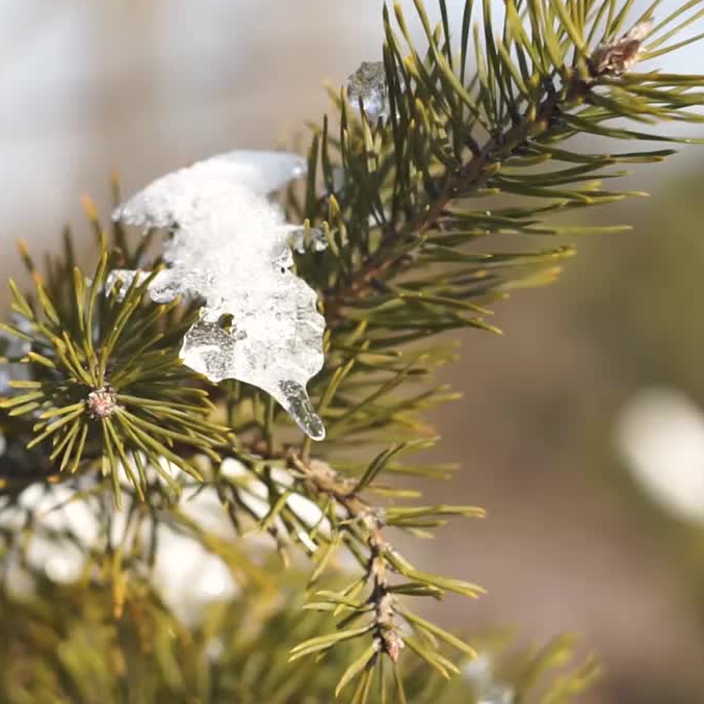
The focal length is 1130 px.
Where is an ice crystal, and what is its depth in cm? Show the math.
Position in the image: (238, 276)
Opposite edges: (196, 163), (313, 438)
Span in the image = √((313 - 196)² + (438 - 163)²) = 299 px
True span ≈ 7.0 cm
Distance from the camera = focal length · true span / span in the image = 1130 · 7.0 / 299 = 26.5 cm
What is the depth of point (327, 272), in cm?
28.8
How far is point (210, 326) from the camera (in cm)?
25.5
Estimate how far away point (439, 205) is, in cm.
27.0
